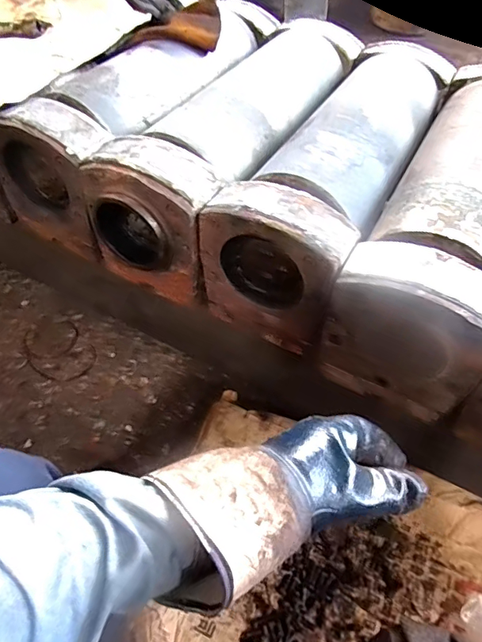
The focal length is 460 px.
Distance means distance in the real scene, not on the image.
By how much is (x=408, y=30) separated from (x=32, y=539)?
239.8 centimetres

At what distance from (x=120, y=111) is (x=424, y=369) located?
493 millimetres

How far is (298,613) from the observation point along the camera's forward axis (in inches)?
26.24

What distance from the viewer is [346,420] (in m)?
0.372

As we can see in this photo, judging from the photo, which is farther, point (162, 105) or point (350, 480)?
point (162, 105)

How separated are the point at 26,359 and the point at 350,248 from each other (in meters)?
0.704

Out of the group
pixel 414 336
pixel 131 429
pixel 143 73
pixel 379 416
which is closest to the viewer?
pixel 414 336

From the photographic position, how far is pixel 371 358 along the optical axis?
1.637 feet

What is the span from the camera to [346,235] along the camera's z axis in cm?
47.6

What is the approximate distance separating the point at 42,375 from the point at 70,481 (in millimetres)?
654

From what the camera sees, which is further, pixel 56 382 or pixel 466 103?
pixel 56 382

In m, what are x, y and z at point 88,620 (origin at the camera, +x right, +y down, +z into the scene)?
(-0.088, 0.173, 0.267)

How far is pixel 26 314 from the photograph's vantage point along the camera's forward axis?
3.102 ft

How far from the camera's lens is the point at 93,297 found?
0.884m

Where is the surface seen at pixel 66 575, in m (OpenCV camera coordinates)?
(-0.095, 0.138, 0.252)

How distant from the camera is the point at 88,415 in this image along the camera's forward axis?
2.789 feet

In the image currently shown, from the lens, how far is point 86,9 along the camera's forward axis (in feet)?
2.305

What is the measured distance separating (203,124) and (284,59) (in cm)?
28.8

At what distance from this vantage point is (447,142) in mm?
590

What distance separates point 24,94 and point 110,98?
0.105 meters

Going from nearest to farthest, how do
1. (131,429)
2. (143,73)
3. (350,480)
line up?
(350,480)
(143,73)
(131,429)

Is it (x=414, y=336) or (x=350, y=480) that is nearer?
(x=350, y=480)

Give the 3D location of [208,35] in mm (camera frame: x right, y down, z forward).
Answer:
(-50, -434, 703)
